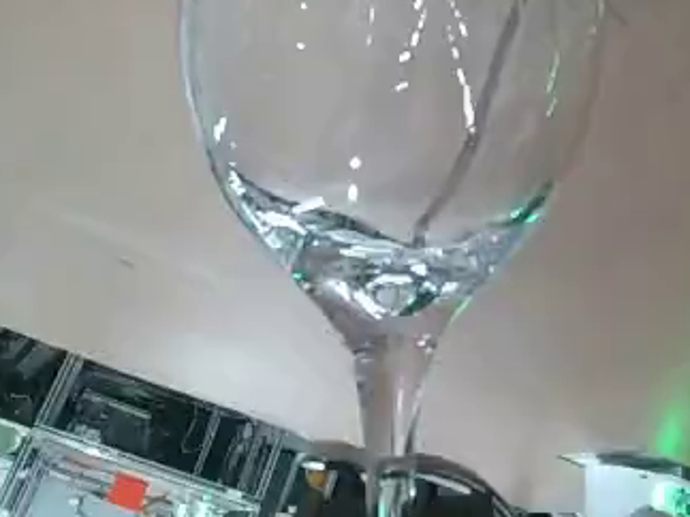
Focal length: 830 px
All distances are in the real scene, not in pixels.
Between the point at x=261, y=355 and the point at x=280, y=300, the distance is 28.3 cm.
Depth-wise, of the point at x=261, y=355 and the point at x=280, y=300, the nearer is the point at x=280, y=300.
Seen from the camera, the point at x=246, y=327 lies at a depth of 106.1 cm.
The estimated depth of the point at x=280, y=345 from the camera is 107.5 cm.
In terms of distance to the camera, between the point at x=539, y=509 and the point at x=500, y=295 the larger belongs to the point at x=539, y=509.
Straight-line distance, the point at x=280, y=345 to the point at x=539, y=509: 86.1 cm.
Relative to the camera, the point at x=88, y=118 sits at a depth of 64.8 cm.
